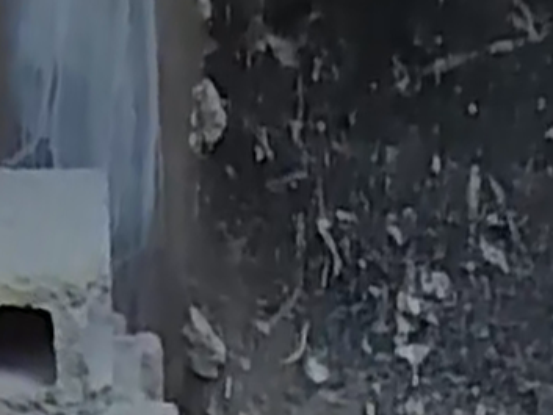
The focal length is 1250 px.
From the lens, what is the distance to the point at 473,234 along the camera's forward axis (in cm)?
77.8

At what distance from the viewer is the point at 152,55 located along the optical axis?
1.014 m

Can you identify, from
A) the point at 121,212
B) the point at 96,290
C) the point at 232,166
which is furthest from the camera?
the point at 121,212

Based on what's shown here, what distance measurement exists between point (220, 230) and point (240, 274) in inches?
1.49

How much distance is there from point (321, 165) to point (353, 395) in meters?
0.166

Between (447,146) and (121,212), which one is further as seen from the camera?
(121,212)

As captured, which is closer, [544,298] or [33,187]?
[544,298]

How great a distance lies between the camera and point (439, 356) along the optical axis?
0.821m

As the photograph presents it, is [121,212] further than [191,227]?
Yes

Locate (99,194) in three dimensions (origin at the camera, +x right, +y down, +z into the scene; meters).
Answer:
(-0.123, -0.009, 0.863)

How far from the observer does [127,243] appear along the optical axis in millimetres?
1103

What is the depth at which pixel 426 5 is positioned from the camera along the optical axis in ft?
2.555

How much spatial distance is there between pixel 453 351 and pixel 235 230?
0.207 m

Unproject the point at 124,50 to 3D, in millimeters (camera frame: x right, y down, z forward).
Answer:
(-128, -132, 1040)

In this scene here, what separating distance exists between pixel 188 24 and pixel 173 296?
0.226 metres

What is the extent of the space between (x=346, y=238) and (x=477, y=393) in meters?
0.131

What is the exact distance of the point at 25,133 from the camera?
45.19 inches

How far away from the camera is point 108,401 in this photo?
2.528 feet

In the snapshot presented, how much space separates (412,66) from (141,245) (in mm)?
389

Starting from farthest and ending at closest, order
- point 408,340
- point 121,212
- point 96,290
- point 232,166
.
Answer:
point 121,212 → point 232,166 → point 408,340 → point 96,290

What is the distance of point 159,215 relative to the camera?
1045 millimetres

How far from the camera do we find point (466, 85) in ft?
2.466

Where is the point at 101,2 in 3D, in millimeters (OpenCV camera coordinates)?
(-148, -174, 1043)
